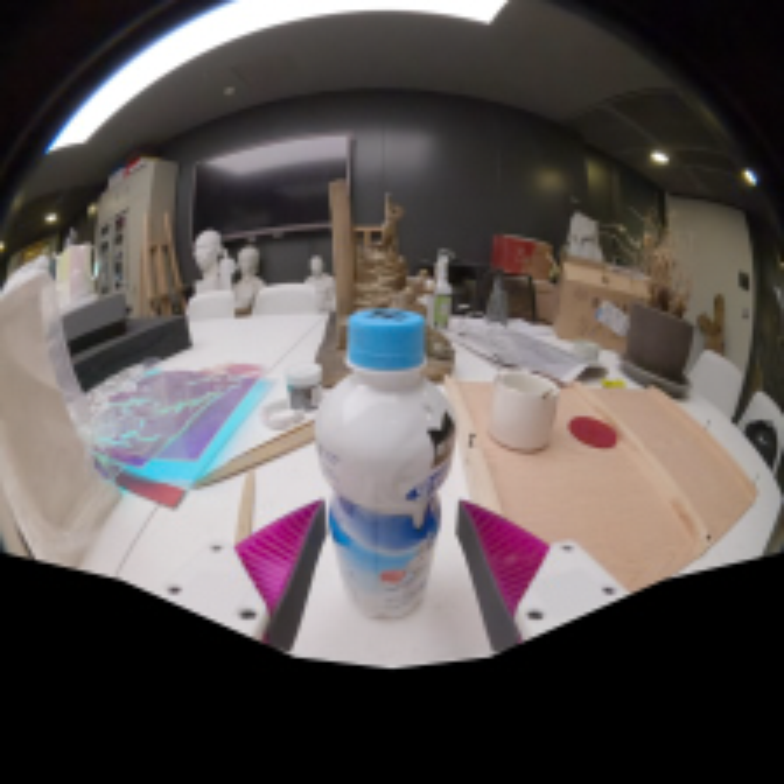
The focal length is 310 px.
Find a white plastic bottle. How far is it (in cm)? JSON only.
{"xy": [383, 474], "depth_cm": 10.0}
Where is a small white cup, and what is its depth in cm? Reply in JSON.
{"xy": [523, 411], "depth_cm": 34.9}
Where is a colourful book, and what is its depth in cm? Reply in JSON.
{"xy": [183, 421], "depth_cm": 35.0}
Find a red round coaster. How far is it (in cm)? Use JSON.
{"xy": [593, 432], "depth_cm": 40.4}
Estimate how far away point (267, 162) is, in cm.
187.3
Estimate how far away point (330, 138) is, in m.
1.836
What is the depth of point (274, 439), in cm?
37.5
